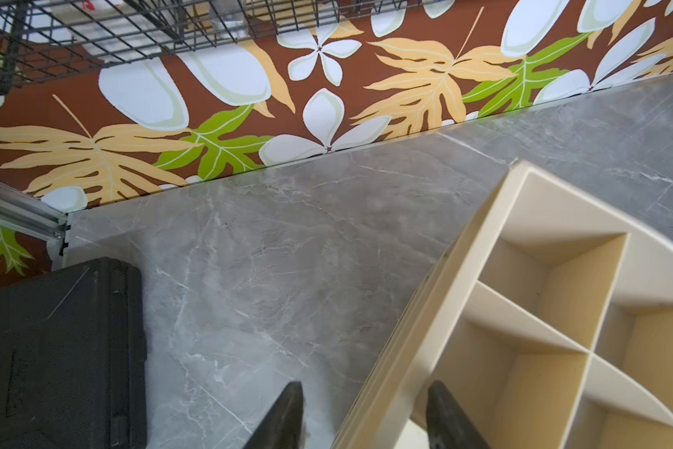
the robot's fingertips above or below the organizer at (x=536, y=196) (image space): Below.
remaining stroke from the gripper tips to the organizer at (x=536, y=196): 2.5 inches.
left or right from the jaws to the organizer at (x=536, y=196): Right.
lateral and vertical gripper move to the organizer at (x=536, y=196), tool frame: Right 3.2 inches and up 1.9 inches.
